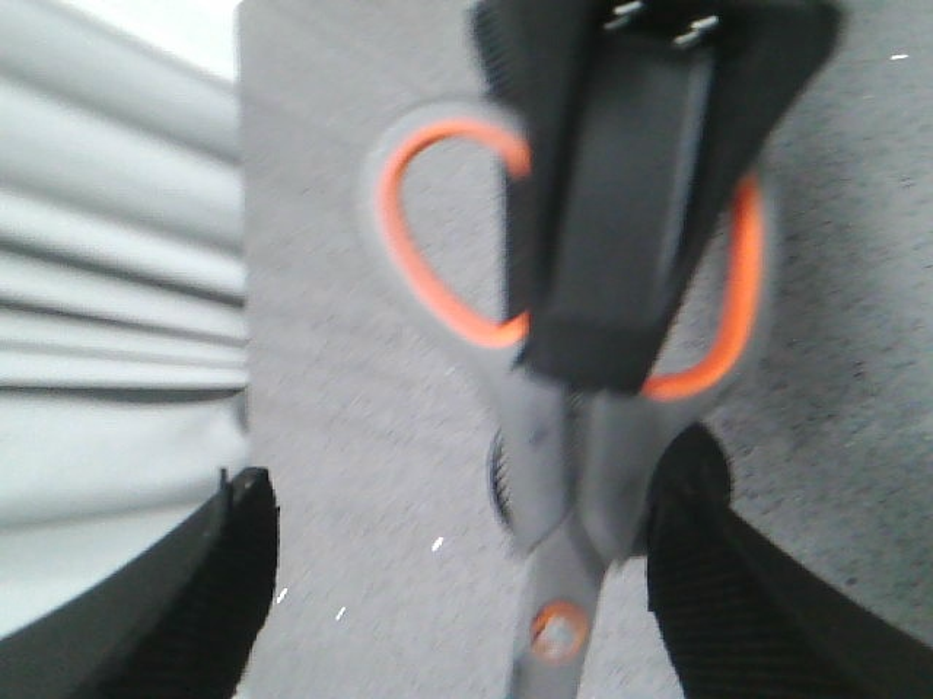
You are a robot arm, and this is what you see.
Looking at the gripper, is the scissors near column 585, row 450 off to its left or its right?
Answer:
right
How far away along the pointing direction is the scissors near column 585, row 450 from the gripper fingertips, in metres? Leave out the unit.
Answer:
0.020
